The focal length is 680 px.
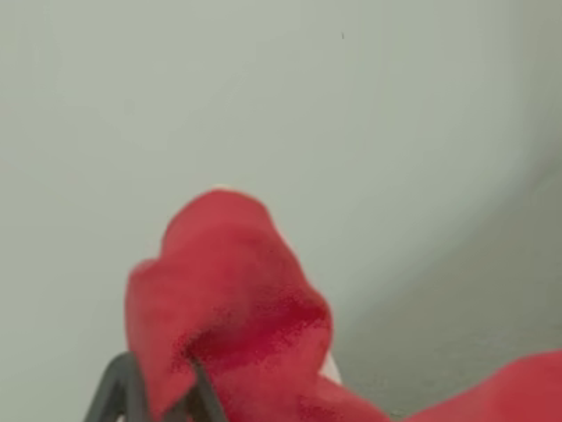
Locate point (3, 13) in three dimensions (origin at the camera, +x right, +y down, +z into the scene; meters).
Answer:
(-0.254, -0.183, 0.618)

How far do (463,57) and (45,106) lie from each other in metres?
0.70

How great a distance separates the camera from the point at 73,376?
2.224 ft

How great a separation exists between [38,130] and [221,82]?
236mm

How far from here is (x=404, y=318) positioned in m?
0.71

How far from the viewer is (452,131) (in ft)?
3.70

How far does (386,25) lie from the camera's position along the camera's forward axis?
996 mm

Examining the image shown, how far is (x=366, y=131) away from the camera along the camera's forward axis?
98.2cm

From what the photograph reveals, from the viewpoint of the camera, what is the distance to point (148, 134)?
2.409ft

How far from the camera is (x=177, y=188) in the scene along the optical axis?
0.76 metres

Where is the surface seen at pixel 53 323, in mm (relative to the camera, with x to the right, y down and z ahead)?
(-234, 114, 663)

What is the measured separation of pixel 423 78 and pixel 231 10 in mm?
371

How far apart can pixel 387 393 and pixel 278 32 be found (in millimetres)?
464

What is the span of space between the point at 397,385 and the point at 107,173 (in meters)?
0.36

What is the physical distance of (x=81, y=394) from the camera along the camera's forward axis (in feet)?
2.25

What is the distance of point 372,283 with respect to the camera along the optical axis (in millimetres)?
1017

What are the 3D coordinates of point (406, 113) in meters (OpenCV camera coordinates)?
(0.176, -0.136, 1.043)
